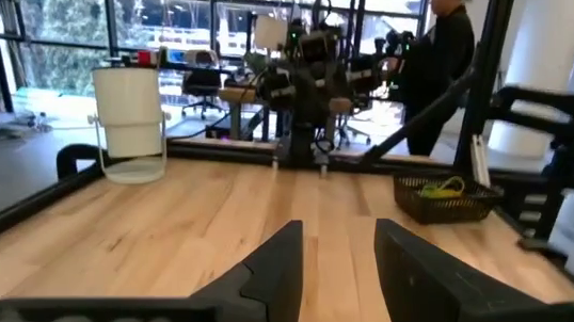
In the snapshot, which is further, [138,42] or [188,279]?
[138,42]

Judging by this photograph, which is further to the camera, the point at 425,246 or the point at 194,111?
the point at 194,111

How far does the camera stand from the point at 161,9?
4126mm

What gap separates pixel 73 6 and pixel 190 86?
1.525 meters

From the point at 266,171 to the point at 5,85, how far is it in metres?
4.381

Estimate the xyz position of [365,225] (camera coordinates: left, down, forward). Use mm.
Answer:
(-122, 100, 526)

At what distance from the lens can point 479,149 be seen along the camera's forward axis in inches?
27.49

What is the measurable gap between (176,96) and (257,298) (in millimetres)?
4590

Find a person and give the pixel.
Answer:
[443, 53]

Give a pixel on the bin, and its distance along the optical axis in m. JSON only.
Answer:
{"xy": [446, 199], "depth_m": 0.529}

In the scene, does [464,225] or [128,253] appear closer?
[128,253]

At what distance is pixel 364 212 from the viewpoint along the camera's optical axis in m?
0.569

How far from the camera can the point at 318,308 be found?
1.145 feet

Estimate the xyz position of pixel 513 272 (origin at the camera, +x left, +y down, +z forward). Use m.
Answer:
(-0.295, 0.145, 0.422)

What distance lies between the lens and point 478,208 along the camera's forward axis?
550 millimetres

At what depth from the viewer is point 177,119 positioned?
4.269m

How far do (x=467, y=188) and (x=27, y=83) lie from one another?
5.069 meters

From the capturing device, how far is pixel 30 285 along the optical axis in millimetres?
367

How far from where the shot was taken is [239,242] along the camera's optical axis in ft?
1.520
